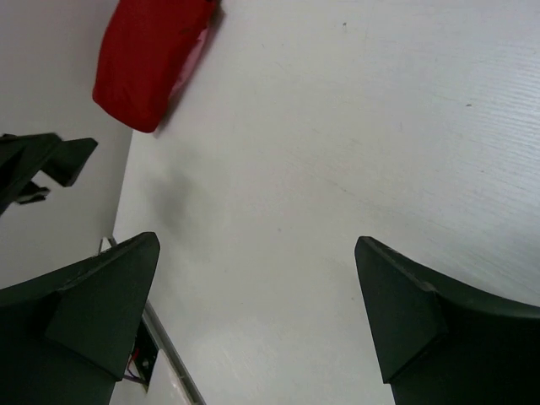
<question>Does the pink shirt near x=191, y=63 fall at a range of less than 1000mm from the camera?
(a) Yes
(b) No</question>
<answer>a</answer>
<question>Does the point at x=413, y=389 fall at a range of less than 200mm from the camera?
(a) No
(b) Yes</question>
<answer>b</answer>
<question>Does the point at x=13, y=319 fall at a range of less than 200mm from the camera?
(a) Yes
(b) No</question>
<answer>a</answer>
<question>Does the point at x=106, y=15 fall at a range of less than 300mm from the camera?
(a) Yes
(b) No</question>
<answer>b</answer>
